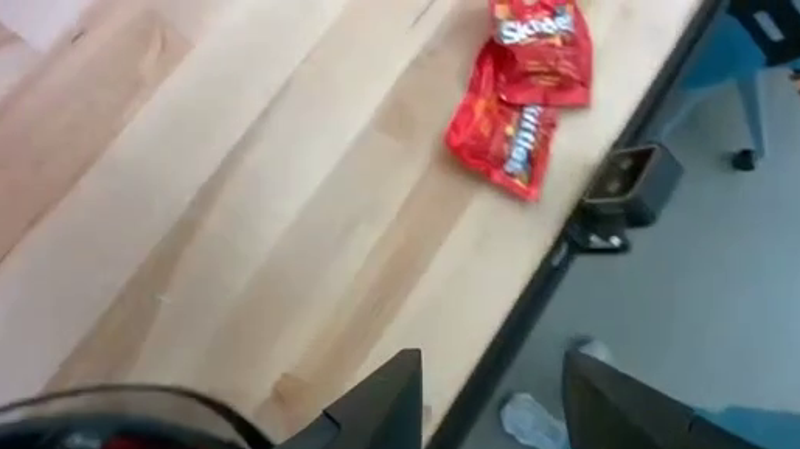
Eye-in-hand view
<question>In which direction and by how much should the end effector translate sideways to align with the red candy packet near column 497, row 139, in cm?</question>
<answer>Right by 1.9cm</answer>
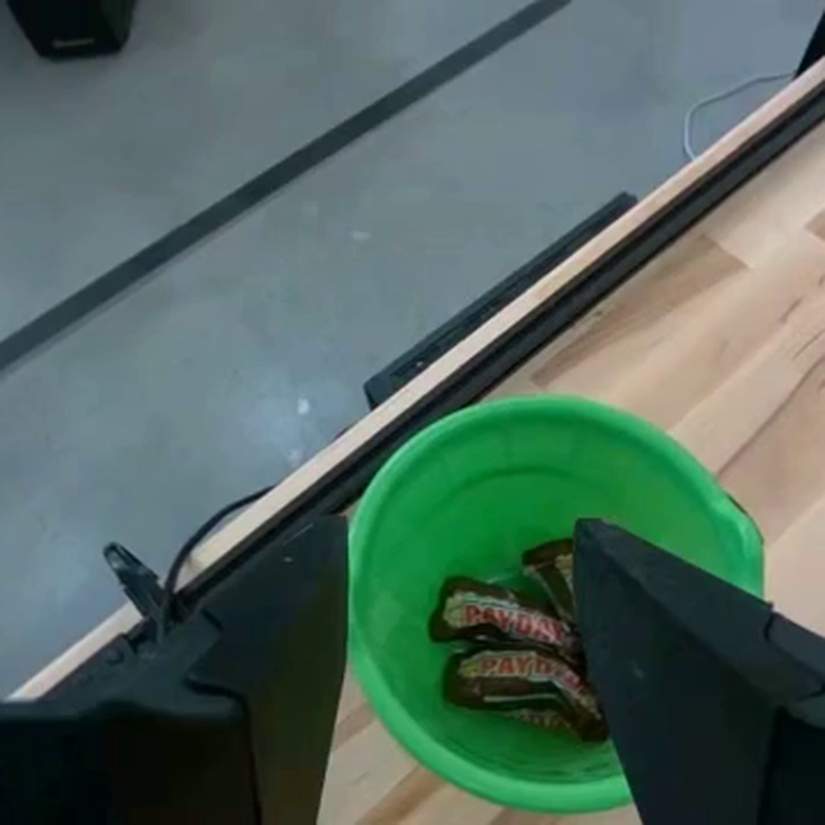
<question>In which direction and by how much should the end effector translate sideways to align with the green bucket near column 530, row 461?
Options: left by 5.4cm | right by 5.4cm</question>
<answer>right by 5.4cm</answer>
